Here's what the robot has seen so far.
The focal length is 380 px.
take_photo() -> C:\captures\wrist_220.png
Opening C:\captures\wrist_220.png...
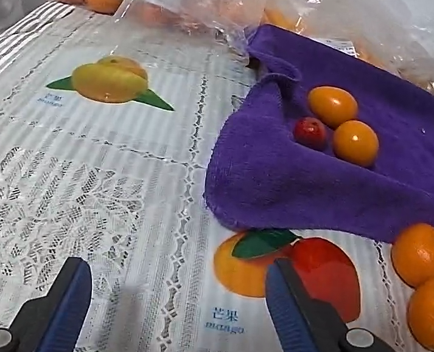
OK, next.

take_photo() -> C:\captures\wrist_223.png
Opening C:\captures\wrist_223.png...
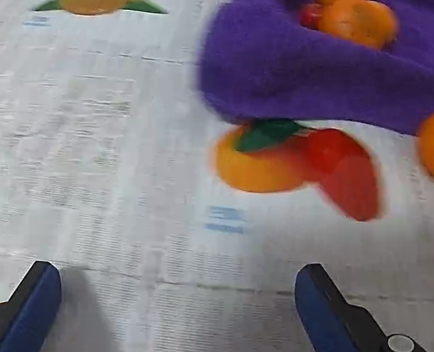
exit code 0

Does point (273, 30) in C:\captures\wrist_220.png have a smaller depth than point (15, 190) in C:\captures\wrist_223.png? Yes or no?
no

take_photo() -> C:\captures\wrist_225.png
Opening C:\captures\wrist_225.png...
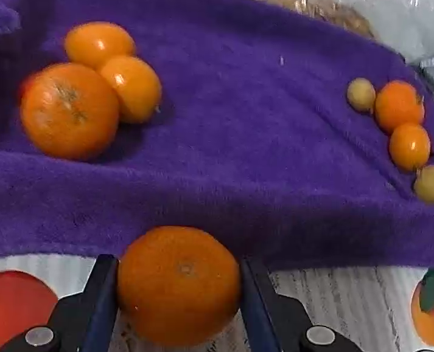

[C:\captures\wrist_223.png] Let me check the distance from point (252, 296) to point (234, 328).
1.3cm

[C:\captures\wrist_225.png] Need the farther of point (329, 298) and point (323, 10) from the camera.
point (323, 10)

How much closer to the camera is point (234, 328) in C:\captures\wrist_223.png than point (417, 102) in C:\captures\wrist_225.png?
13.5cm

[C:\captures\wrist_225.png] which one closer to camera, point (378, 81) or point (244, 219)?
point (244, 219)

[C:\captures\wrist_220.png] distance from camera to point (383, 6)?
39.9cm

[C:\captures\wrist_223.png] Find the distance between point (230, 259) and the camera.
13.0cm

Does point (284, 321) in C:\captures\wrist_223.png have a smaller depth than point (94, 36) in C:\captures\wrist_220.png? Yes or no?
yes

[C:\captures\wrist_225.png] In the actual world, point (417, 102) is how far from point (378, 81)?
7.3cm

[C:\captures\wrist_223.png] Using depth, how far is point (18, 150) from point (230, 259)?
9.7cm

